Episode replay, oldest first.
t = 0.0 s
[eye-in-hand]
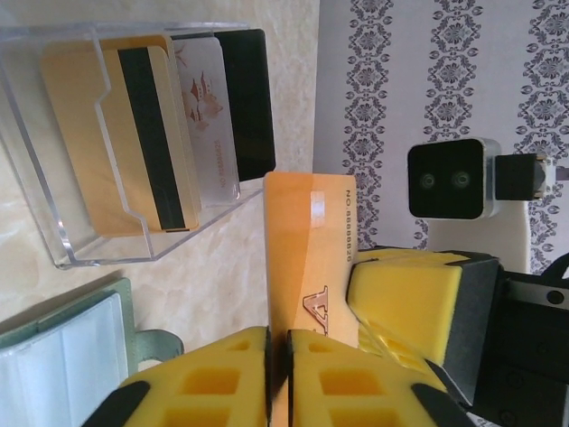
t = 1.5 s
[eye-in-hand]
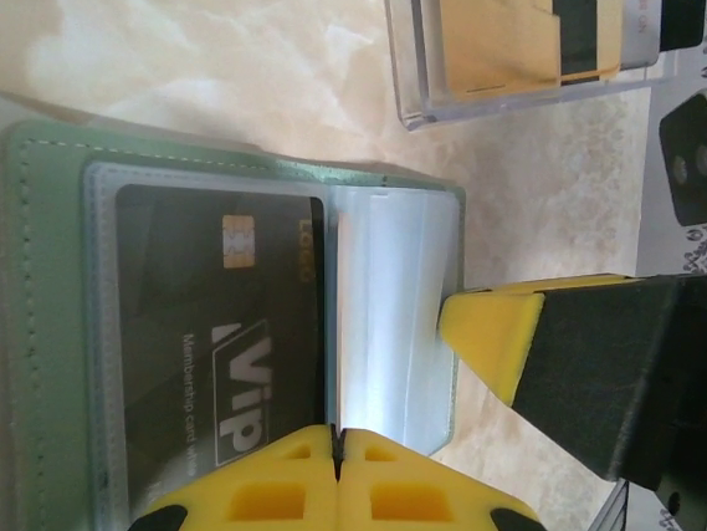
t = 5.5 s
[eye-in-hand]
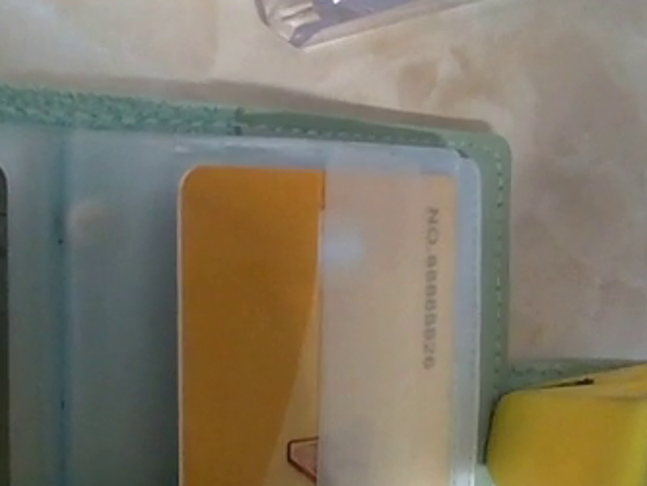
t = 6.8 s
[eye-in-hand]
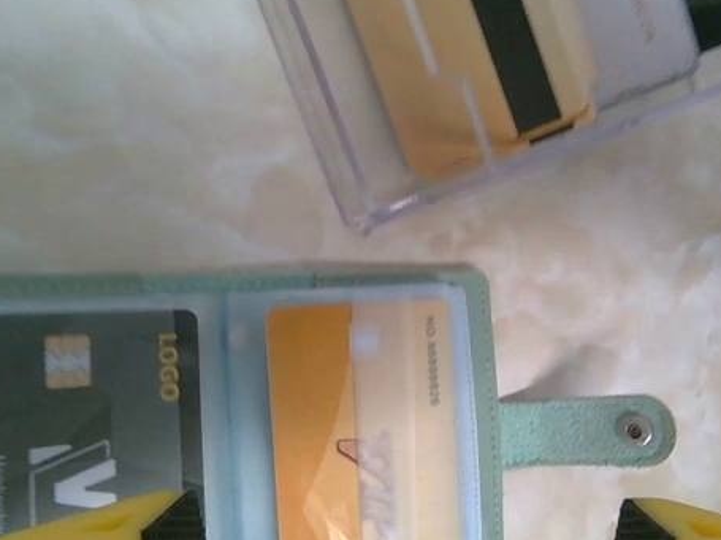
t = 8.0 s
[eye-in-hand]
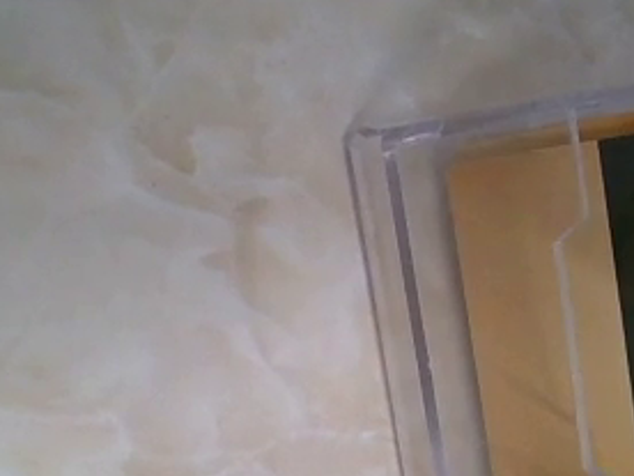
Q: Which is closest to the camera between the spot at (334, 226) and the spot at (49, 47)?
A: The spot at (49, 47) is closer.
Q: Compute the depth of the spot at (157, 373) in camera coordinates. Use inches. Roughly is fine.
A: Around 7 inches.
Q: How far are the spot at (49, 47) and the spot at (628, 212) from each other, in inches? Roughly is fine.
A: ~5 inches
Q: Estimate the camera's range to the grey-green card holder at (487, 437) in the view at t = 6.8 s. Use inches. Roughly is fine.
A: About 7 inches from the camera.
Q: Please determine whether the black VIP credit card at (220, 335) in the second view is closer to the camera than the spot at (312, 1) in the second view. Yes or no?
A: yes
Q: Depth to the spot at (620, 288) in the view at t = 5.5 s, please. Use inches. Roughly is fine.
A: About 7 inches.
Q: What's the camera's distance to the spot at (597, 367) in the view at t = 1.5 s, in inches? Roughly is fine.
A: I'd say 5 inches.
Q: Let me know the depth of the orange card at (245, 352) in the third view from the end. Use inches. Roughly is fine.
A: About 4 inches.
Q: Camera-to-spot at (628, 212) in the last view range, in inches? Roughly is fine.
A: Estimated at 7 inches.
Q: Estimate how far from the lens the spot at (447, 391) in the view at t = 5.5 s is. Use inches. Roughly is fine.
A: 5 inches from the camera.
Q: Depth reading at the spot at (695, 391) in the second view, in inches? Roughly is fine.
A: 5 inches from the camera.
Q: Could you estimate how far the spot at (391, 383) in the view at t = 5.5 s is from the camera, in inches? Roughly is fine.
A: Close to 4 inches.
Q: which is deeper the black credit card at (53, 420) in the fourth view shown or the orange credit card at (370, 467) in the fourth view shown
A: Farther: the orange credit card
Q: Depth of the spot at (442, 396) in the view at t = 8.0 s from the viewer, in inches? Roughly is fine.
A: Estimated at 8 inches.
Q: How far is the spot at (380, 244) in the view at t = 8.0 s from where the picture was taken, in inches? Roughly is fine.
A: About 8 inches from the camera.
